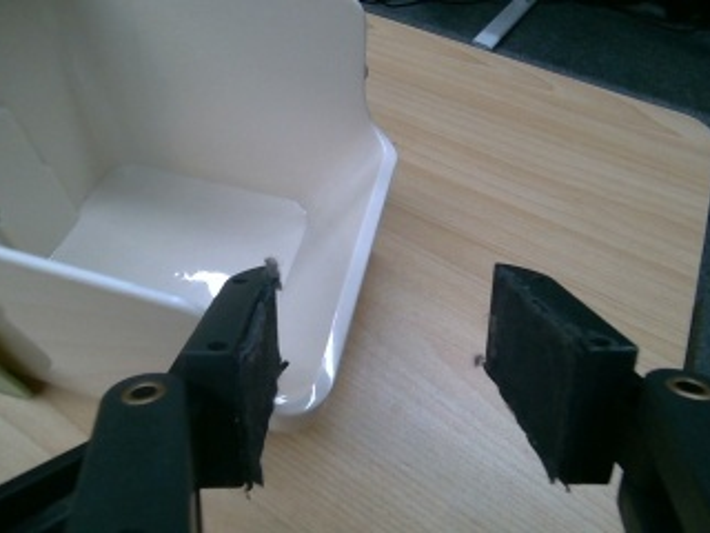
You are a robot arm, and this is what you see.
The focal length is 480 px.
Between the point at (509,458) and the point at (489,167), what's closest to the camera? point at (509,458)
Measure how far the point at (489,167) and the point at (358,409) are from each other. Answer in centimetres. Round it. 17
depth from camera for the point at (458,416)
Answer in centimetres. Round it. 20
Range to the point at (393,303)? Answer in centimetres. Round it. 23
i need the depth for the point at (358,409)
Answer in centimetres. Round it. 20
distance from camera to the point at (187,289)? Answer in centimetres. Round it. 23
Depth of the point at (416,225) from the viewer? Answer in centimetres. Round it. 26
